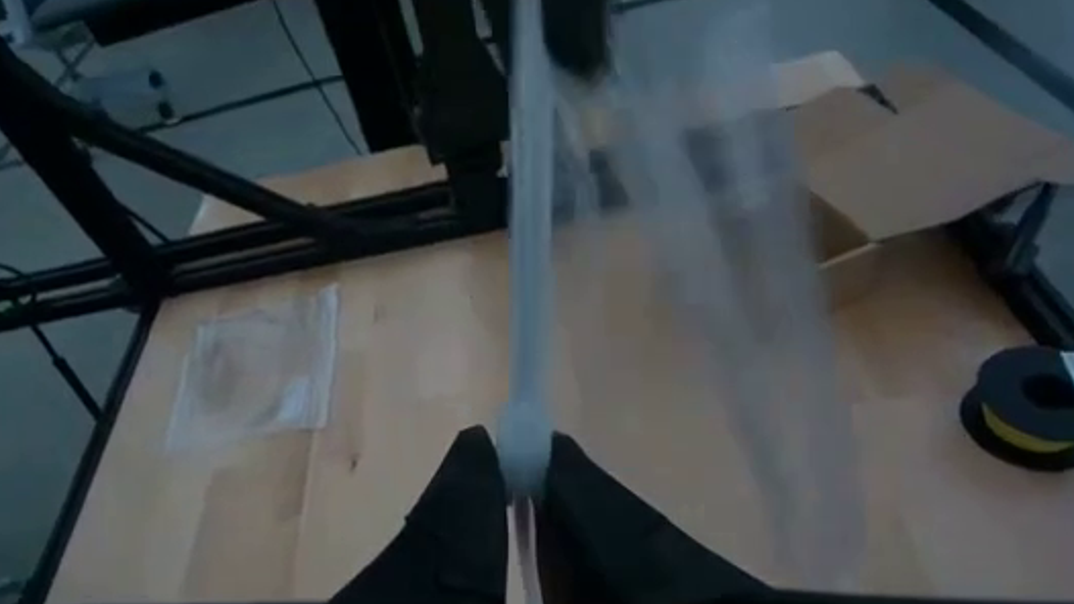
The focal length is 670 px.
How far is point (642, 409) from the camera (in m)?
0.476
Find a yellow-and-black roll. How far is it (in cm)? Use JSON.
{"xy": [1026, 419], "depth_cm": 37.5}
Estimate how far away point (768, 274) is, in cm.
51.1
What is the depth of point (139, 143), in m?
0.583
